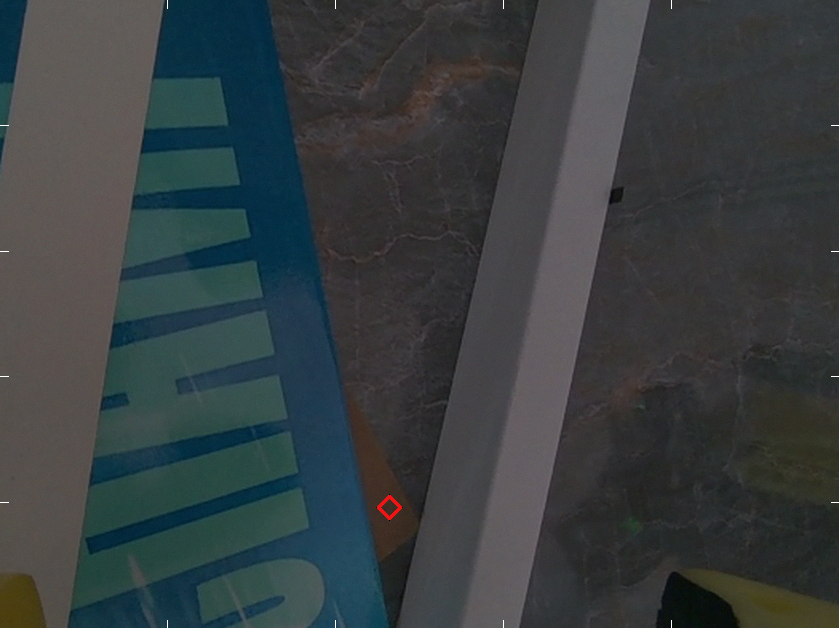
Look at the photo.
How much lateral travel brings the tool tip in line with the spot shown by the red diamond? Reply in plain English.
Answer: Looks like 10 millimetres right.
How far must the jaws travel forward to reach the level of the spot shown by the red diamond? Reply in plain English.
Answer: 63 millimetres ahead.
